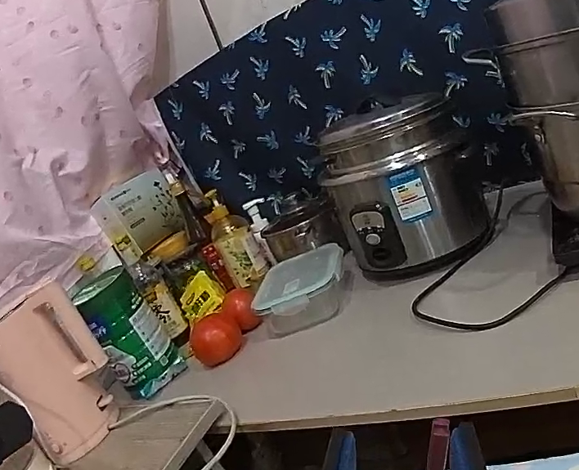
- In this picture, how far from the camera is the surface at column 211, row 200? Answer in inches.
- 41.2 inches
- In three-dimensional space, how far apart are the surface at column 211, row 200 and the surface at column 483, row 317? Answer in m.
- 0.635 meters
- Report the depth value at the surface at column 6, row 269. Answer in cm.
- 83.7 centimeters
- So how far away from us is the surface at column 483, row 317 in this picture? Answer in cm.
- 58.3 centimeters
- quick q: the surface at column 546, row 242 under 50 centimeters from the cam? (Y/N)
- N
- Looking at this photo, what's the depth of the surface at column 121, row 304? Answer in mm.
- 805 millimeters
